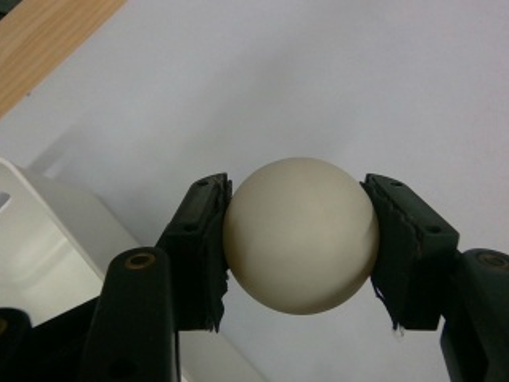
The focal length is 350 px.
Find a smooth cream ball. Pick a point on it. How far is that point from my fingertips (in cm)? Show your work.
Where the fingertips would meet: pixel (293, 214), depth ≈ 11.4 cm
Smooth cream ball: pixel (299, 218), depth ≈ 8.2 cm
Ahead = object depth - fingertip depth = 8.2 - 11.4 = -3.2 cm
Right of the fingertips ≈ -0.1 cm
Down from the fingertips ≈ -0.1 cm
Distance = √(ahead² + right² + down²) = √((-3.2)² + (-0.1)² + (-0.1)²) = 3.2 cm
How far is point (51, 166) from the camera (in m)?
0.277
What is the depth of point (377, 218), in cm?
9.2
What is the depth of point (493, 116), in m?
0.257
